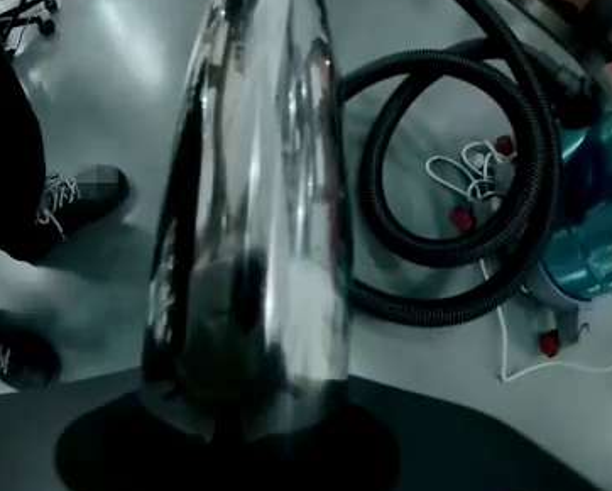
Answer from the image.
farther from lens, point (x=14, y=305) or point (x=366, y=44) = point (x=366, y=44)
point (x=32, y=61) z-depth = 0.42 metres
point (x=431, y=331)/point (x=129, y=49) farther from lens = point (x=129, y=49)
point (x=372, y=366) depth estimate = 0.38 metres
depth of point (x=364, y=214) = 0.45 metres
